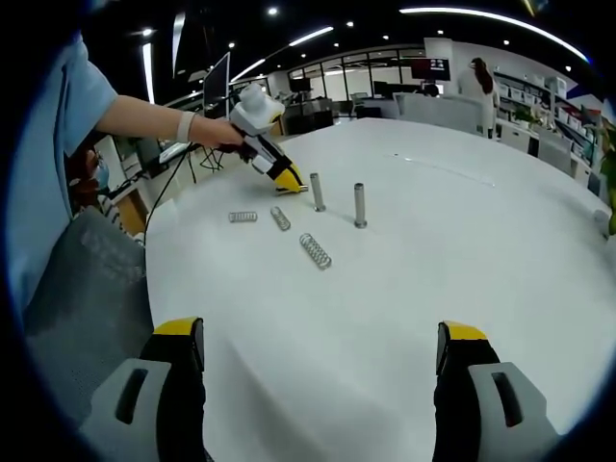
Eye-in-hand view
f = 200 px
[request] For this image, is point column 292, row 313 less than 3 in away from the camera? Return JSON.
[reply] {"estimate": false}
[request] What is the depth value of point column 415, row 74? Answer in inches. Return JSON.
[reply] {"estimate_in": 84.9}
[request] Checking: how far is point column 236, row 179 from my camera right now? Answer in inches. Return JSON.
[reply] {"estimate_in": 19.6}
